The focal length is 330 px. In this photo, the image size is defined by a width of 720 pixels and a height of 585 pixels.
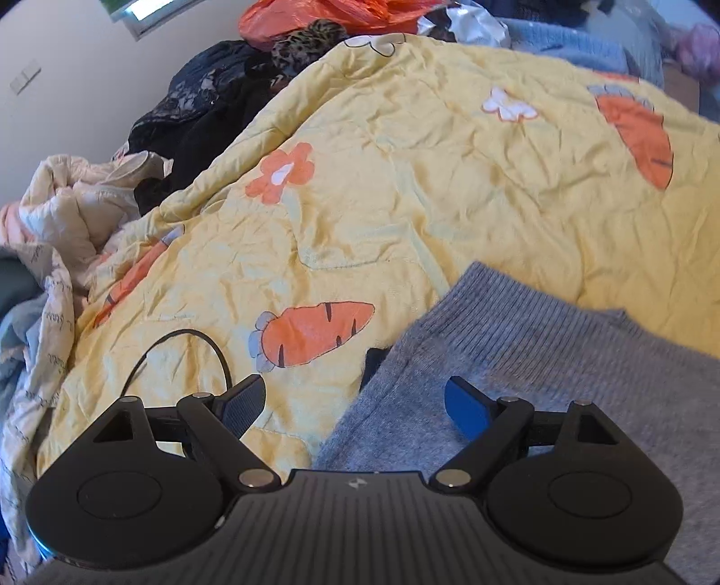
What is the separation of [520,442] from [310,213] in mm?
269

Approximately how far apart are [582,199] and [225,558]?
0.983 ft

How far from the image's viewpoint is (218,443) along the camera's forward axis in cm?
6.7

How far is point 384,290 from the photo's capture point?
0.23 meters

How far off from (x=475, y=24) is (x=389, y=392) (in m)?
0.61

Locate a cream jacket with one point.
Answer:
(67, 202)

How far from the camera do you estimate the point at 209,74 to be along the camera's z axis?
569 mm

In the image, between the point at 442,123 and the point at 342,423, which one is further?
the point at 442,123

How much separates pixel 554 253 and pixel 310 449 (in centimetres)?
21.1

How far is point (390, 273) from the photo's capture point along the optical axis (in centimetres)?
24.1

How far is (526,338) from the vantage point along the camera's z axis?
17.2 cm

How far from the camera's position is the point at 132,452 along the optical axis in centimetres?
5.5

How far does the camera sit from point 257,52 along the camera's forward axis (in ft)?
2.01

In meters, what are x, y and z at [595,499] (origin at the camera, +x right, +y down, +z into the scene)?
(0.044, 0.037, 0.042)

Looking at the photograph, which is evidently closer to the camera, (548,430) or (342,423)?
(548,430)

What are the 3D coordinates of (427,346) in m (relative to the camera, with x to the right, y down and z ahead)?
(0.041, 0.025, 0.188)

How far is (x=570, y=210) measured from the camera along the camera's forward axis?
217mm

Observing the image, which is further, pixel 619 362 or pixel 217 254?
pixel 217 254

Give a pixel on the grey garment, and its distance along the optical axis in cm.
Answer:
(540,360), 16.2 cm
